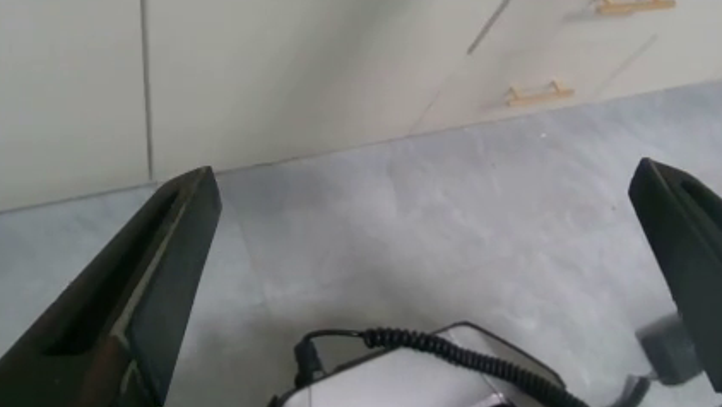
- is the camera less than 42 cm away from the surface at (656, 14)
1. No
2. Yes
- 1
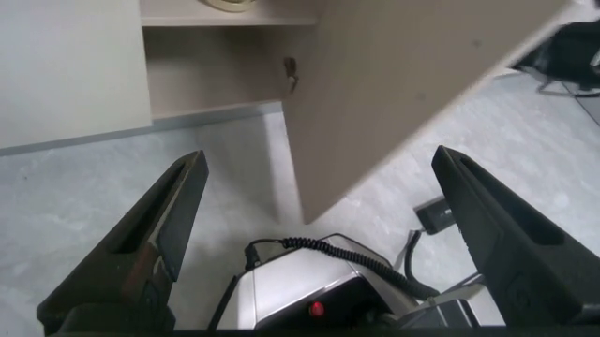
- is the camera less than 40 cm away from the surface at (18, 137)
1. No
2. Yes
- 1
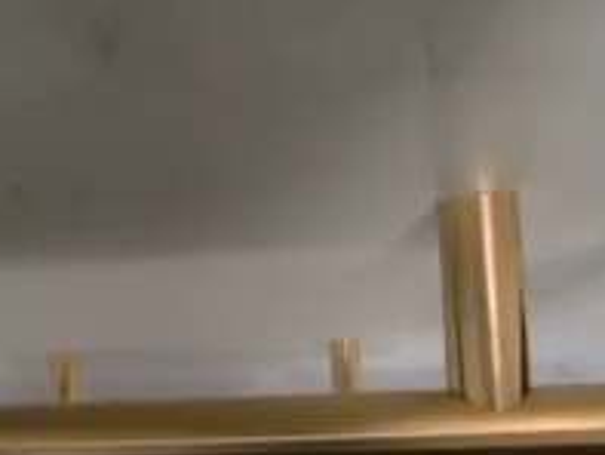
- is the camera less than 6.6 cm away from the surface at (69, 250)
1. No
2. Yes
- 1
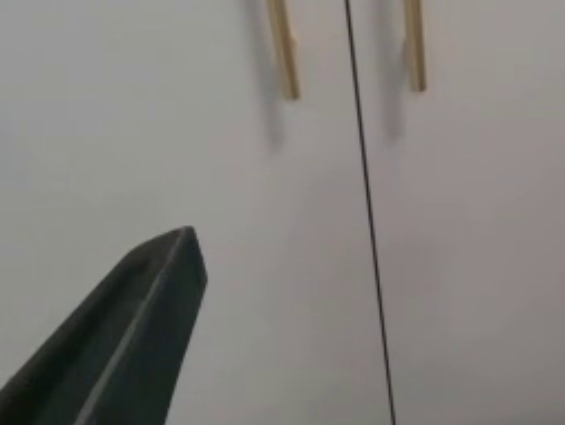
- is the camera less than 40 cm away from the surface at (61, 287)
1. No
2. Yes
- 1
